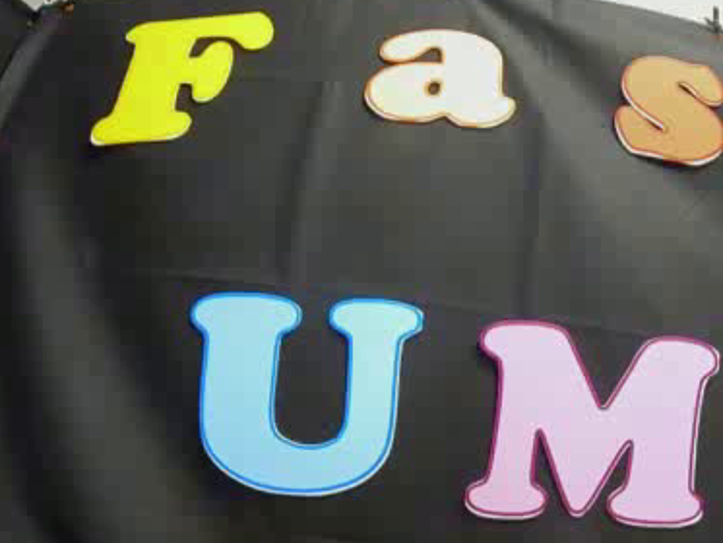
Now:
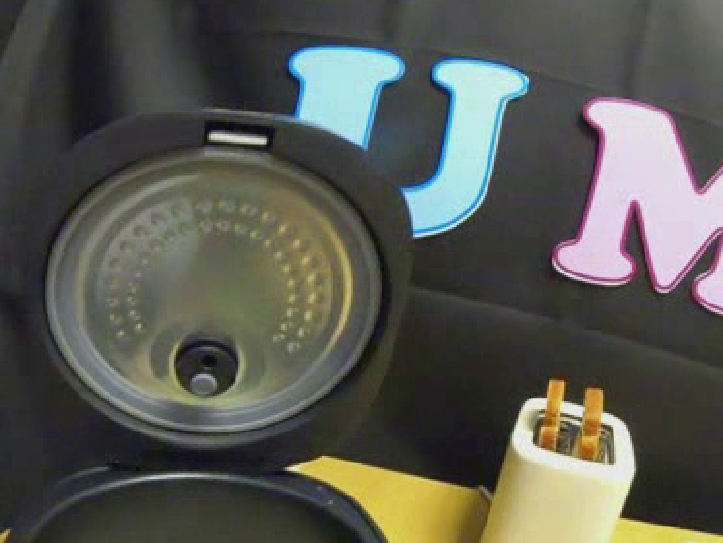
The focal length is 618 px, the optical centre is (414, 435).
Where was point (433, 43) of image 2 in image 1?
[327, 280]
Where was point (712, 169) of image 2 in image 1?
[613, 380]
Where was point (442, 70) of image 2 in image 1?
[339, 313]
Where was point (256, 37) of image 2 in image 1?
[160, 283]
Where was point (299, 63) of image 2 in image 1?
[202, 313]
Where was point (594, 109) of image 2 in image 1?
[490, 336]
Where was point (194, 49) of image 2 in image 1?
[102, 293]
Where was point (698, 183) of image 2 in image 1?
[601, 398]
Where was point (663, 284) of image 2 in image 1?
[577, 507]
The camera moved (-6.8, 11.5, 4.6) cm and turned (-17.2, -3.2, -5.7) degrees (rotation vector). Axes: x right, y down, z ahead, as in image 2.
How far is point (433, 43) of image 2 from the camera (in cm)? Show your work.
In image 1: (327, 280)
Lens distortion: too large to triangulate
Depth ≈ 69.1 cm
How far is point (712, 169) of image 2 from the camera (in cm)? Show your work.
In image 1: (613, 380)
Lens distortion: too large to triangulate
Depth ≈ 71.2 cm
